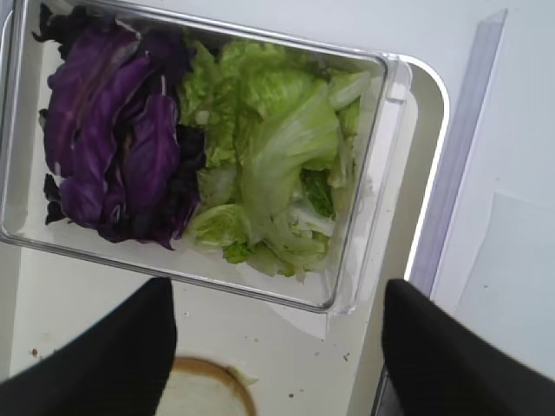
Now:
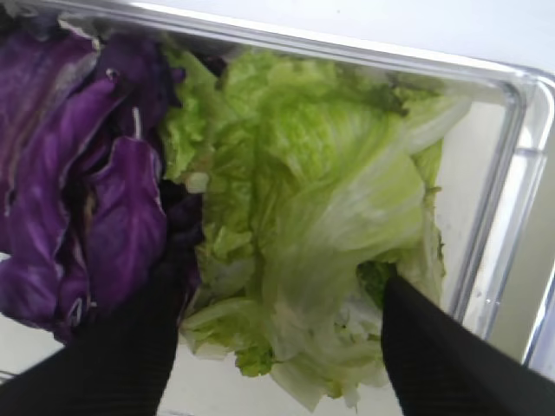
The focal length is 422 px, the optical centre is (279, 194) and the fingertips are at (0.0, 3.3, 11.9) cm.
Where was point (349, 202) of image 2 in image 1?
[291, 125]
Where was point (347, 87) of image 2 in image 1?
[291, 60]
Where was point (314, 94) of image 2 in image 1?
[273, 64]
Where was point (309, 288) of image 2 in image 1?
[269, 182]
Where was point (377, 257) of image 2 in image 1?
[311, 164]
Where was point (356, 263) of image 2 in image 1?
[298, 165]
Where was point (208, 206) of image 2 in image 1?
[208, 133]
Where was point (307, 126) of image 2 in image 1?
[270, 87]
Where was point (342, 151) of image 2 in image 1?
[291, 102]
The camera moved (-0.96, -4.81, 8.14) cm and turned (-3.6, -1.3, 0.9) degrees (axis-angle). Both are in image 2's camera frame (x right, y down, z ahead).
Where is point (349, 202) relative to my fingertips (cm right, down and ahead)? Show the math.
Match in image 1: (291, 125)
Lens distortion: small
Without the rotation = (291, 125) rotated by (3.6, 1.3, -0.9) degrees = (299, 97)
Parallax in y = 97 - 202 = -105 px
Pixels from centre = 97 - 194 = -97 px
Depth = (focal length * move down - pixels from centre * move ahead) / parallax = (422 * (-4.81) - (-97) * 8.14) / (-105) = (-2029.82 - (-789.58)) / (-105) = -1240.24 / (-105) = 11.8 cm
Right of the camera = (x - centre x) * depth / focal length = (349 - 279) * 11.8 / 422 = 2.0 cm
Down from the camera = (y - centre y) * depth / focal length = (202 - 194) * 11.8 / 422 = 0.2 cm
Offset = (right, down, depth) - fingertips = (2.0, 0.2, 11.8) - (0.0, 3.3, 11.9) = (2.0, -3.1, -0.1) cm
Between the fingers? no
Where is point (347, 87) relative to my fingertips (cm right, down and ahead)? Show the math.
Match in image 1: (291, 60)
Lens distortion: small
Without the rotation = (291, 60) rotated by (3.6, 1.3, -0.9) degrees = (299, 30)
Parallax in y = 30 - 87 = -57 px
Pixels from centre = 30 - 194 = -164 px
Depth = (focal length * move down - pixels from centre * move ahead) / parallax = (422 * (-4.81) - (-164) * 8.14) / (-57) = (-2029.82 - (-1334.96)) / (-57) = -694.86 / (-57) = 12.2 cm
Right of the camera = (x - centre x) * depth / focal length = (347 - 279) * 12.2 / 422 = 2.0 cm
Down from the camera = (y - centre y) * depth / focal length = (87 - 194) * 12.2 / 422 = -3.1 cm
Offset = (right, down, depth) - fingertips = (2.0, -3.1, 12.2) - (0.0, 3.3, 11.9) = (2.0, -6.4, 0.3) cm
Between the fingers? no
